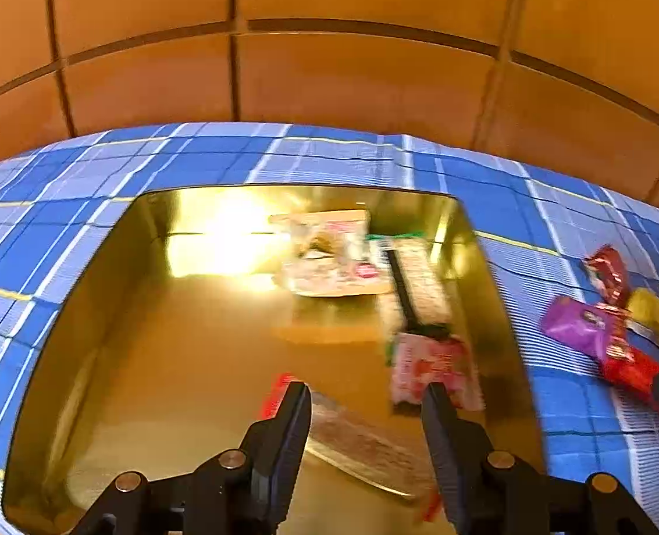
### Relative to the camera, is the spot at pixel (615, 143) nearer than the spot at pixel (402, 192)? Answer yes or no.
no

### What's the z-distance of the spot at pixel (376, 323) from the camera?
246 millimeters or so.

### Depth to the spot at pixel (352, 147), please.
Its depth is about 443 millimeters.

